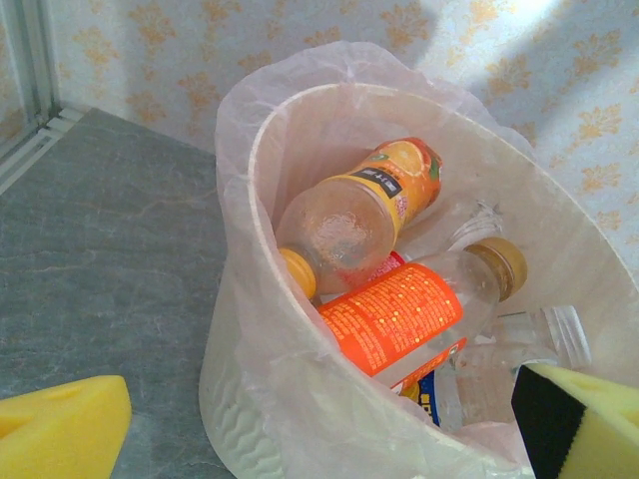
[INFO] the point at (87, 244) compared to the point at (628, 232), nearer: The point at (87, 244)
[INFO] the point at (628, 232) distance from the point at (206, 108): 684 mm
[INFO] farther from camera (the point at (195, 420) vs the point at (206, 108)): The point at (206, 108)
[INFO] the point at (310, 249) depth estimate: 203 mm
